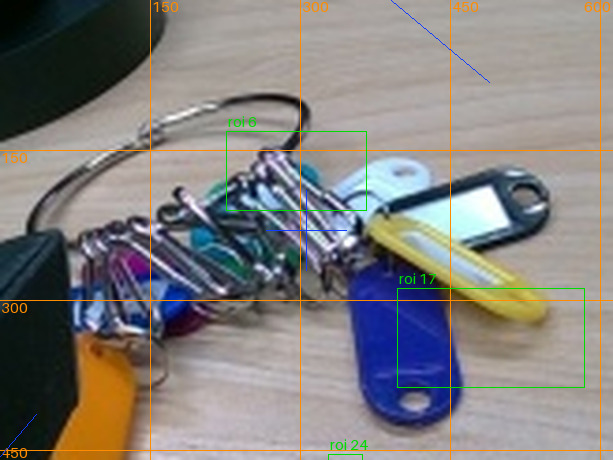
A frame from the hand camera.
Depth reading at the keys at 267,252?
20.1cm

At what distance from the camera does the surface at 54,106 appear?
30.4cm

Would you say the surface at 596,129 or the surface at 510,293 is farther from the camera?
the surface at 596,129

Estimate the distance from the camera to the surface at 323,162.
24.9cm

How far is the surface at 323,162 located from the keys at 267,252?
5.7cm

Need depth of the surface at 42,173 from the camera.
27.7cm

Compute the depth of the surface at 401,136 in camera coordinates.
25.2cm

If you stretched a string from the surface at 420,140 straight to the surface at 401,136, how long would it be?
0.6cm

